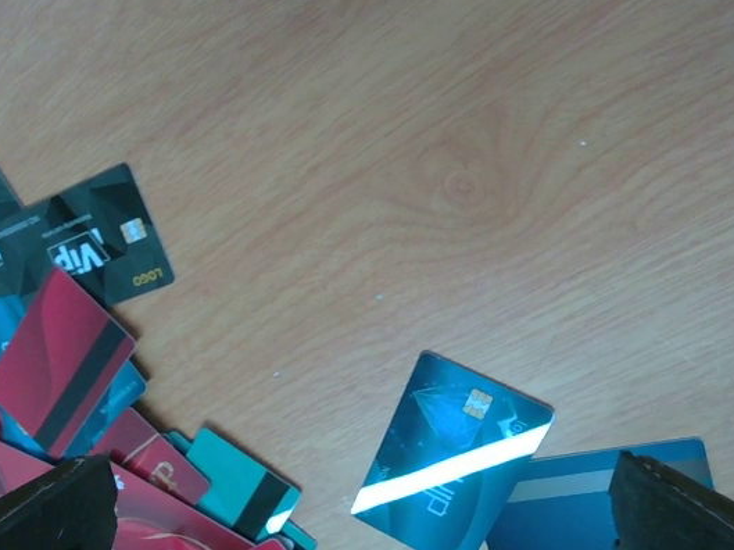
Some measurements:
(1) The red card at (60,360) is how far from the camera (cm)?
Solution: That's 25.1 cm.
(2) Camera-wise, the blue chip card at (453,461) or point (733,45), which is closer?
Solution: The nearer one is point (733,45).
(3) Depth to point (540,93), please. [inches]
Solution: The camera is 7.0 in from point (540,93).
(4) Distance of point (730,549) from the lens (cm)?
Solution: Maybe 6.4 cm.
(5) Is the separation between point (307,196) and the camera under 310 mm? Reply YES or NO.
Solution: YES
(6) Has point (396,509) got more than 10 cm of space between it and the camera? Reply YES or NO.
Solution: YES
